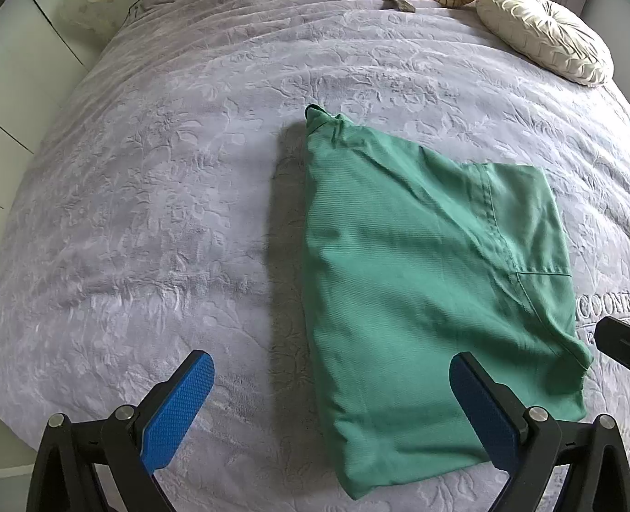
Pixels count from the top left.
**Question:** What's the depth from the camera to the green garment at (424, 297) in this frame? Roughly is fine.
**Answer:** ~21 centimeters.

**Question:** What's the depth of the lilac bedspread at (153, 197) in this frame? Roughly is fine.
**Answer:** ~32 centimeters.

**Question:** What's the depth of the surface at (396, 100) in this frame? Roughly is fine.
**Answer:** ~33 centimeters.

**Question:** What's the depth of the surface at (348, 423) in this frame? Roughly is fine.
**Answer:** ~18 centimeters.

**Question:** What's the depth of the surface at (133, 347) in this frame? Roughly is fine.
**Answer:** ~26 centimeters.

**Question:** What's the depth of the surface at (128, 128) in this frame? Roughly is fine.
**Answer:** ~38 centimeters.

